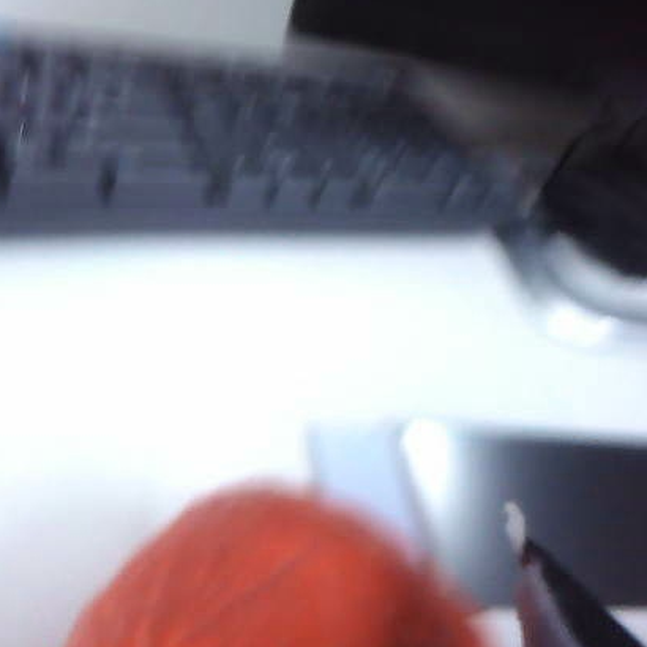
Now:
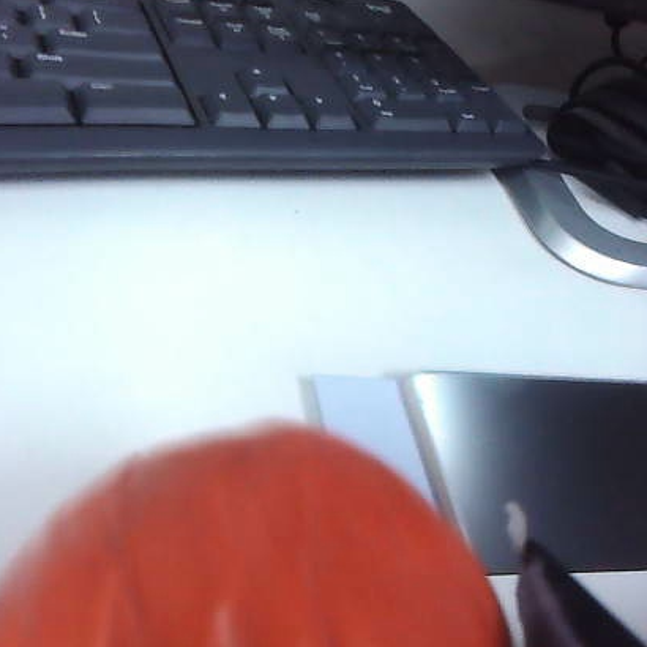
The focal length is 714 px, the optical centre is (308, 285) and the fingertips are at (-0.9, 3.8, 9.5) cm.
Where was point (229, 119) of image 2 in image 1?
[246, 181]
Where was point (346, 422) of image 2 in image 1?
[342, 469]
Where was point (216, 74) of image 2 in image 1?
[236, 139]
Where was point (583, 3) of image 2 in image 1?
[572, 83]
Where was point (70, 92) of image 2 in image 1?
[103, 156]
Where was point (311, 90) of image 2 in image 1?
[321, 154]
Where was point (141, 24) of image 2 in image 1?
[166, 92]
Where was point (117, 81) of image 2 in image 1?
[145, 145]
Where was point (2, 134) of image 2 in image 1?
[42, 197]
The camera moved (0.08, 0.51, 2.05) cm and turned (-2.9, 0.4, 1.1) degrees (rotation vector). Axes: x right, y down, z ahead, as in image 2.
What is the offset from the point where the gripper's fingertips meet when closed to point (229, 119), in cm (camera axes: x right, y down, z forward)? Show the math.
Match in image 1: (246, 181)
Lens distortion: small
Without the rotation = (246, 181) rotated by (2.9, -0.4, -1.1) degrees = (238, 145)
Disparity in y = 145 − 119 = 26 px
Pixels from centre = 145 − 285 = -140 px
Depth = (focal length × move down − pixels from centre × move ahead) ÷ disparity = (714 × 0.51 − (-140) × 2.05) ÷ 26 = (364.14 − (-287)) ÷ 26 = 651.14 ÷ 26 = 25.0 cm
Right of the camera = (x − centre x) × depth ÷ focal length = (229 − 308) × 25.0 ÷ 714 = -2.8 cm
Down from the camera = (y − centre y) × depth ÷ focal length = (119 − 285) × 25.0 ÷ 714 = -5.8 cm
From the fingertips = (right, down, depth) − fingertips = (-2.8, -5.8, 25.0) − (-0.9, 3.8, 9.5) = (-1.9, -9.6, 15.5) cm
Between the fingers? no
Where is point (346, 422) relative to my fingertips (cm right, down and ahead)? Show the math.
Match in image 1: (342, 469)
Lens distortion: small
Without the rotation = (342, 469) rotated by (2.9, -0.4, -1.1) degrees = (340, 430)
Disparity in y = 430 − 422 = 8 px, too small to triangulate
Estimated depth ≈ 18.8 cm
Right of the camera = (x − centre x) × depth ÷ focal length = (346 − 308) × 18.8 ÷ 714 = 1.0 cm
Down from the camera = (y − centre y) × depth ÷ focal length = (422 − 285) × 18.8 ÷ 714 = 3.6 cm
From the fingertips = (right, down, depth) − fingertips = (1.0, 3.6, 18.8) − (-0.9, 3.8, 9.5) = (1.9, -0.2, 9.3) cm
Between the fingers? no
